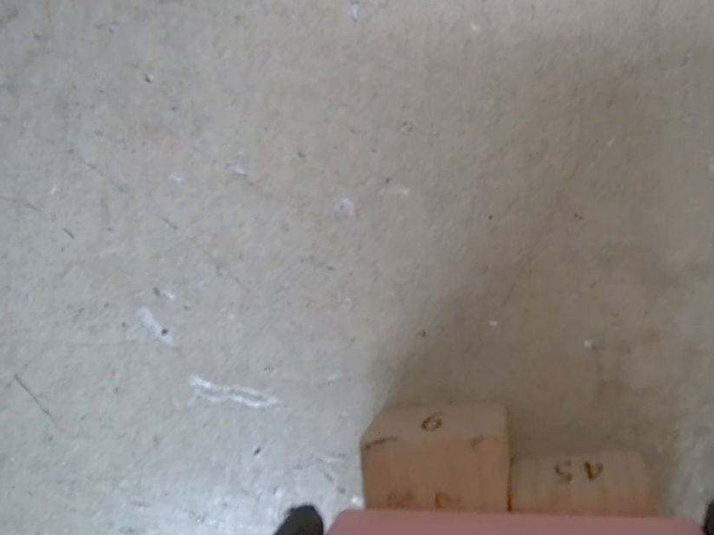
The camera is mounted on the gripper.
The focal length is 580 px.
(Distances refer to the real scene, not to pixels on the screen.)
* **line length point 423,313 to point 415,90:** 4.0 cm.
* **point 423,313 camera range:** 11.3 cm.
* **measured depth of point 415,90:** 10.8 cm.
